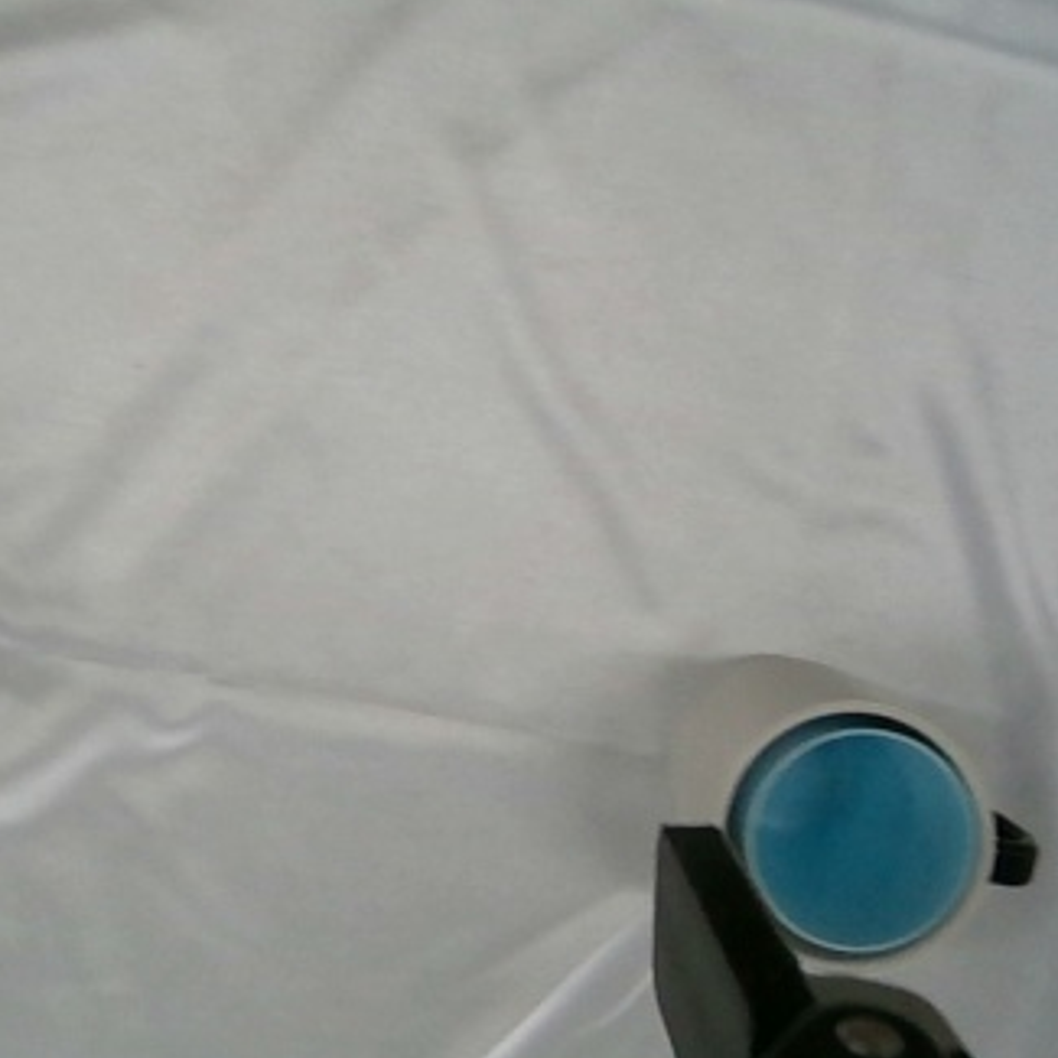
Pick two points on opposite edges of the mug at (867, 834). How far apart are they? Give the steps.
Physical size ≈ 12.3 cm
Edge pixels: (710, 672), (953, 922)
Size in the image = √((953 - 710)² + (922 - 672)²) = 349 px
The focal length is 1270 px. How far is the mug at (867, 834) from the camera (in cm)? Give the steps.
Depth = focal length × physical size / size in the image = 1270 × 12.3 / 349 = 44.8 cm
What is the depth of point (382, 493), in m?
0.505
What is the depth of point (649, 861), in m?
0.505
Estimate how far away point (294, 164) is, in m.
0.502
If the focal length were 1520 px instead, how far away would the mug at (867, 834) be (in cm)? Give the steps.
Depth = focal length × physical size / size in the image = 1520 × 12.3 / 349 = 53.6 cm
